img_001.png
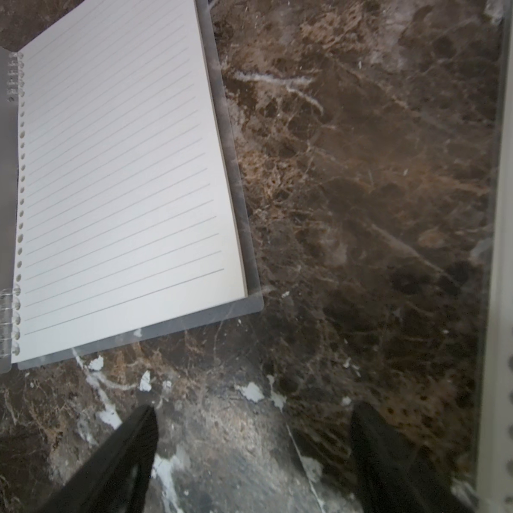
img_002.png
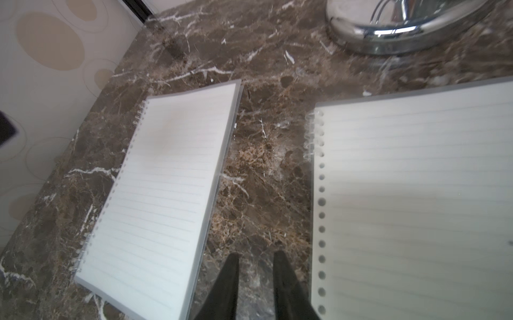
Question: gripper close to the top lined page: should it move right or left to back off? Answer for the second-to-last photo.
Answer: right

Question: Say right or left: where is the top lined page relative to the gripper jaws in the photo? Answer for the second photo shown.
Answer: left

